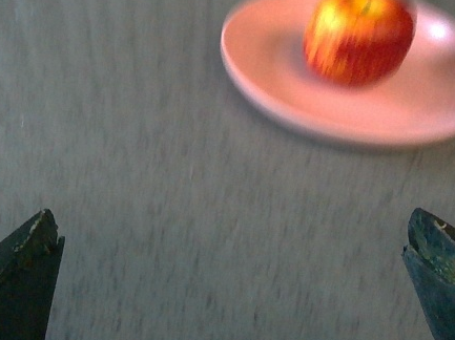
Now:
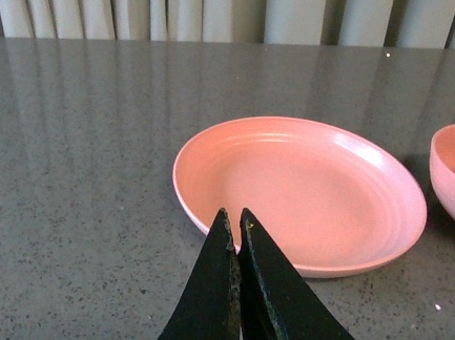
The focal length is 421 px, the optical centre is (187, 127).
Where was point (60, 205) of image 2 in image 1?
[102, 69]
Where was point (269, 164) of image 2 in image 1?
hidden
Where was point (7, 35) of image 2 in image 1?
out of view
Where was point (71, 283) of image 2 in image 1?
[115, 141]
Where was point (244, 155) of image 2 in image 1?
[294, 27]
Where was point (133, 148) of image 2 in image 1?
[176, 17]
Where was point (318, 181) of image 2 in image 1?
hidden
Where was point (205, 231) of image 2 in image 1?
[251, 95]
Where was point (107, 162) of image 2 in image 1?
[149, 30]
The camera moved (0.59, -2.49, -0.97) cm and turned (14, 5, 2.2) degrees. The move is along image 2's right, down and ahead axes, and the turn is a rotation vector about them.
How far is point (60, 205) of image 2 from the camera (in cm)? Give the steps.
Same point in image 1: (102, 69)
Lens distortion: small
With the camera's turn undone = (102, 69) rotated by (-14, -5, -2.2) degrees = (63, 176)
Disparity in y = 176 − 205 = -29 px
Pixels from centre = 176 − 127 = 49 px
Depth = (focal length × move down − pixels from centre × move ahead) ÷ disparity = (421 × (-2.49) − 49 × (-0.97)) ÷ (-29) = (-1048.29 − (-47.53)) ÷ (-29) = -1000.76 ÷ (-29) = 34.5 cm
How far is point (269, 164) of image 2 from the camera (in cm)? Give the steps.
Same point in image 1: hidden, so can't triangulate
Depth ≈ 39.3 cm
